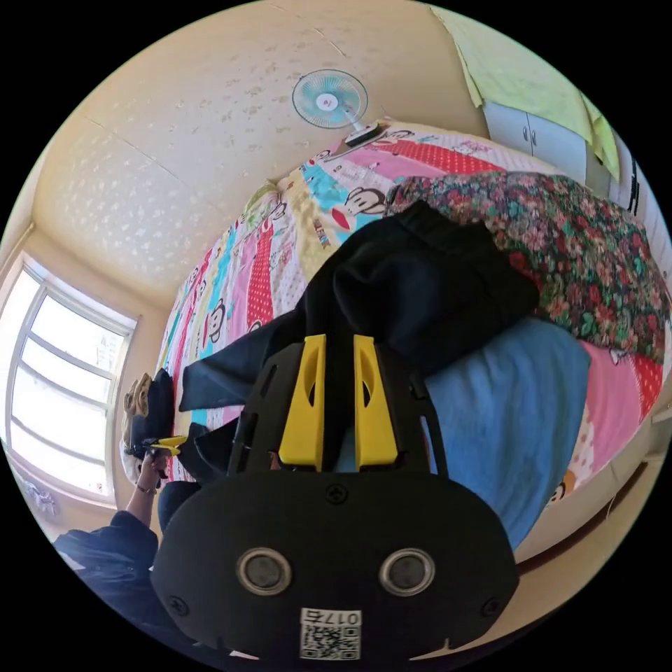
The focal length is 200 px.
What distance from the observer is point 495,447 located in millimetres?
127

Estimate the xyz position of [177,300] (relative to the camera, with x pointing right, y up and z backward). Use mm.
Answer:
(-1316, 351, -1325)

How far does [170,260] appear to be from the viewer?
1210 mm

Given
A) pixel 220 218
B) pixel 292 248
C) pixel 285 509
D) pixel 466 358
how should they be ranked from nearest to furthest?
pixel 285 509, pixel 466 358, pixel 292 248, pixel 220 218

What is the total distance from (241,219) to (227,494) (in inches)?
55.77

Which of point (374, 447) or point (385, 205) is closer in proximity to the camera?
point (374, 447)

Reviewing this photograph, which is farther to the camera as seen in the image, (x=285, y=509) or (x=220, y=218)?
(x=220, y=218)

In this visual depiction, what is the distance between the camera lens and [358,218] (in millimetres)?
382

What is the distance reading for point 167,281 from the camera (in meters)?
1.360

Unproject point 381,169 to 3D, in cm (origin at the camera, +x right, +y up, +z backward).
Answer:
(13.6, 49.7, -42.6)

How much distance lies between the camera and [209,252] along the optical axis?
1.199 metres

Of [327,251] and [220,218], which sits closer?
[327,251]

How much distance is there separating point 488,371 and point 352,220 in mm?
399

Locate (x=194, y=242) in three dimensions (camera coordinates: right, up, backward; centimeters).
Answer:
(-106.8, 76.2, -116.6)

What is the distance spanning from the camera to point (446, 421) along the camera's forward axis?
165mm

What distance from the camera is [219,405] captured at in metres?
0.423

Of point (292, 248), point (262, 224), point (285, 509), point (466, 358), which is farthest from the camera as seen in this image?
point (262, 224)

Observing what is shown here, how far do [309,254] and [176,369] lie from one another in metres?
0.821

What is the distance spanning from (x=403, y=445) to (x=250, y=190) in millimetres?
1473

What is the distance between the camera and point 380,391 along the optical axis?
8.2cm

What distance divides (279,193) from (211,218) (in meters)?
0.618

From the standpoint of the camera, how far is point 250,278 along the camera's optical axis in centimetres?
57.4

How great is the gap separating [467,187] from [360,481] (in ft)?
1.294
